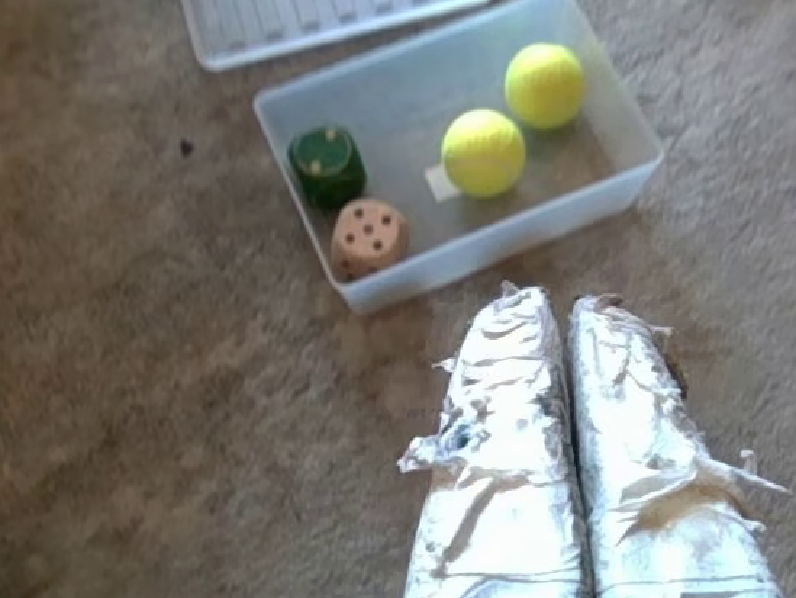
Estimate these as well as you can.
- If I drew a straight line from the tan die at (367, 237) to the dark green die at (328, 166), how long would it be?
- 0.068 meters.
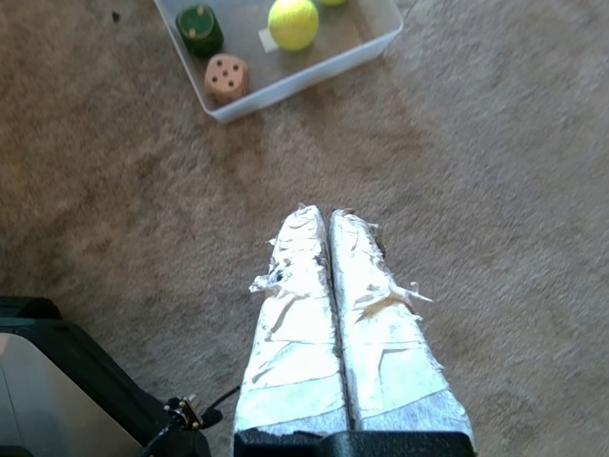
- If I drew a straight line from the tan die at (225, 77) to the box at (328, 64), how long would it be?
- 0.130 meters.
